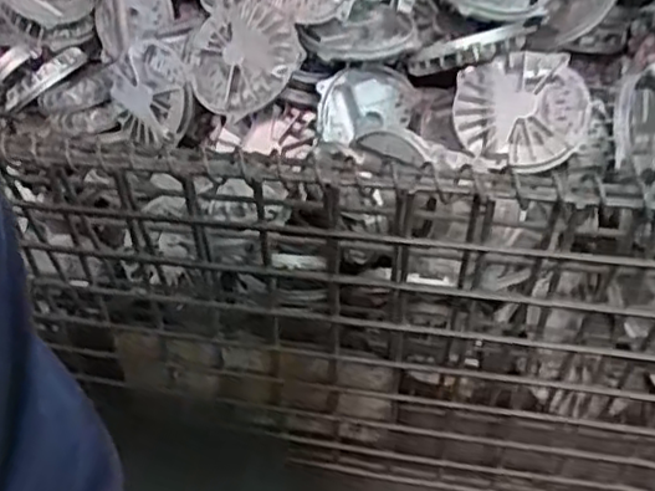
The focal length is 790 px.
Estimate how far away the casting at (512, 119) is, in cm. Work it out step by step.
Opposite edges: (452, 111), (591, 111)
Actual span ≈ 11.8 cm
Span in the image = 591 − 452 = 139 px
Distance from the camera = focal length × actual span ÷ span in the image = 790 × 11.8 ÷ 139 = 67.1 cm
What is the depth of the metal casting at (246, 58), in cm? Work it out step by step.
Opposite edges: (246, 0), (246, 116)
Actual span ≈ 11.2 cm
Span in the image = 116 − 0 = 116 px
Distance from the camera = focal length × actual span ÷ span in the image = 790 × 11.2 ÷ 116 = 76.3 cm
